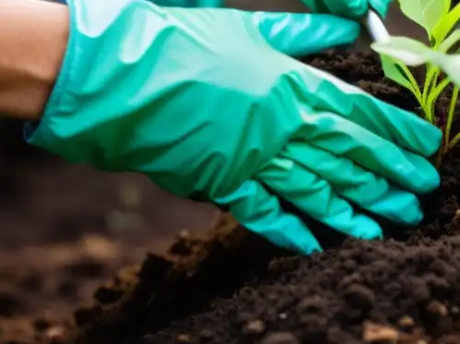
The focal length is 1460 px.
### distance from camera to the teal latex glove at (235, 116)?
80.9 centimetres

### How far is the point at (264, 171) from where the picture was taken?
82.1 centimetres

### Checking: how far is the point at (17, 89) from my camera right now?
78.5 centimetres

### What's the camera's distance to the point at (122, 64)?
79.7 centimetres

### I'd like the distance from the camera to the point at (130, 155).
81.7 centimetres

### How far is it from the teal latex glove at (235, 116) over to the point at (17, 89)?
12.0 centimetres

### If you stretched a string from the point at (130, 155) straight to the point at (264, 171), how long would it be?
7.5 centimetres

